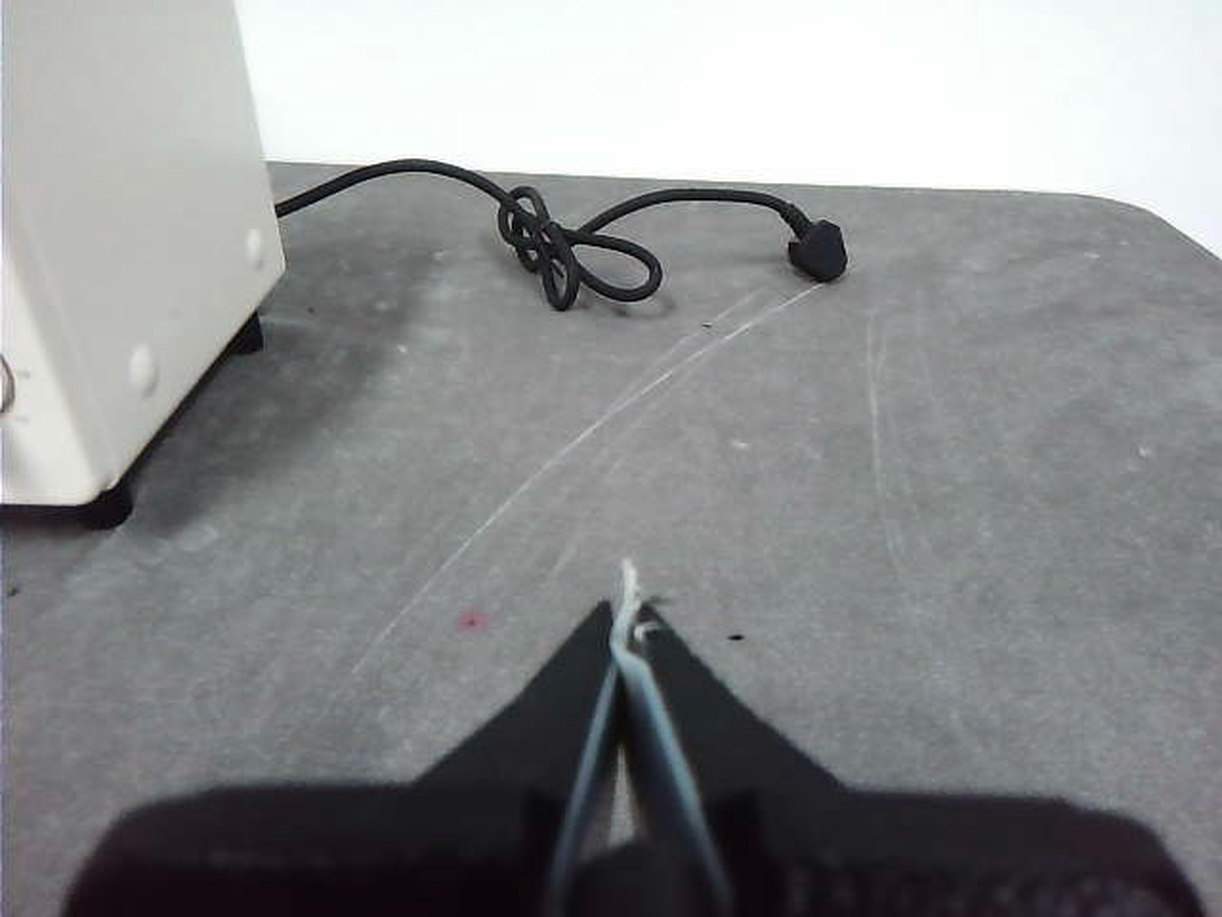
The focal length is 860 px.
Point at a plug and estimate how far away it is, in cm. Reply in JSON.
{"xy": [821, 256], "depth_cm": 52.6}
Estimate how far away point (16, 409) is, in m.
0.261
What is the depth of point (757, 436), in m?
0.386
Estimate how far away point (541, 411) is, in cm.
39.6
